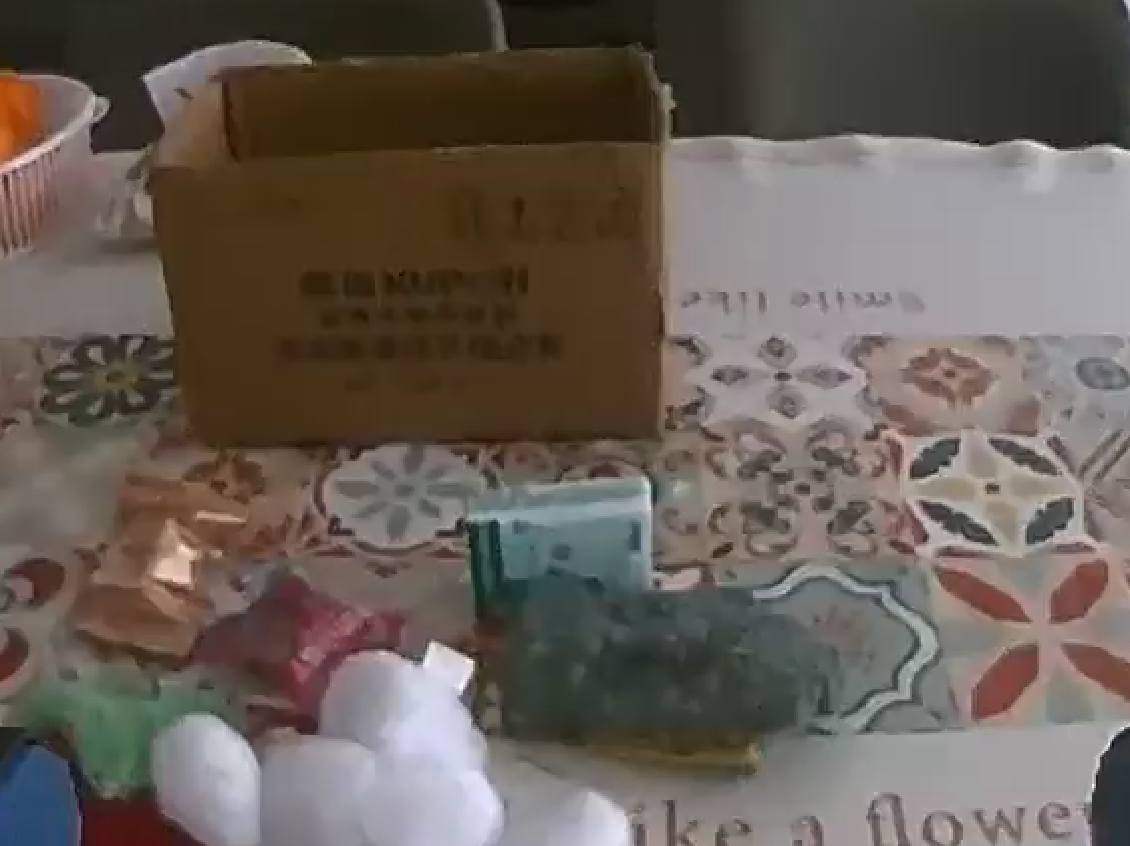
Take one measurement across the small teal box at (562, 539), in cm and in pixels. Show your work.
True span ≈ 7.2 cm
Opposite edges: (468, 548), (650, 531)
Span in pixels = sqrt((650 - 468)^2 + (548 - 531)^2) = 183 px
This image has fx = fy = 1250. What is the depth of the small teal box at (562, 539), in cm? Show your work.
Distance = focal length * true span / span in pixels = 1250 * 7.2 / 183 = 49.2 cm
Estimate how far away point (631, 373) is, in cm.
58.8
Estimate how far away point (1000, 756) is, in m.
0.43
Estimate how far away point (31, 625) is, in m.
0.50
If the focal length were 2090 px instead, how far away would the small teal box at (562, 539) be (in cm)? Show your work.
Distance = focal length * true span / span in pixels = 2090 * 7.2 / 183 = 82.2 cm
